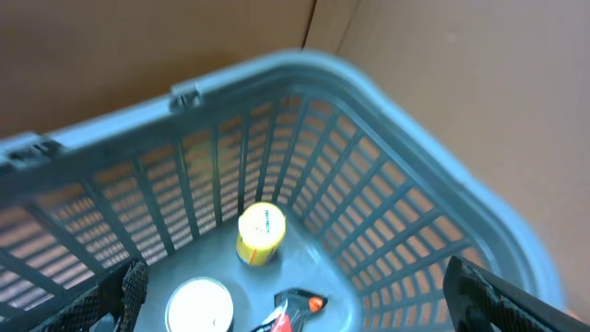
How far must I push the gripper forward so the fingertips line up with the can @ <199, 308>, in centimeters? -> 16.4
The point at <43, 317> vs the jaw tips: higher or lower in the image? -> lower
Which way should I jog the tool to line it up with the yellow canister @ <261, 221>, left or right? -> left
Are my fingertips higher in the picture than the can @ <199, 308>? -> yes
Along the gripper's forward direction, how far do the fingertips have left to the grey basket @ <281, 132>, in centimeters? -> 26.3
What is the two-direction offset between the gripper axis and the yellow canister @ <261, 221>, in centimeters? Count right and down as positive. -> [-4.1, 14.9]
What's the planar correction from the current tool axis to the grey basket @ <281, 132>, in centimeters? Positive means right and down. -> [-1.6, 4.6]
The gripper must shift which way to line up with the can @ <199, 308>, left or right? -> left
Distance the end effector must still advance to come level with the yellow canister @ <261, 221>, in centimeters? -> 22.8
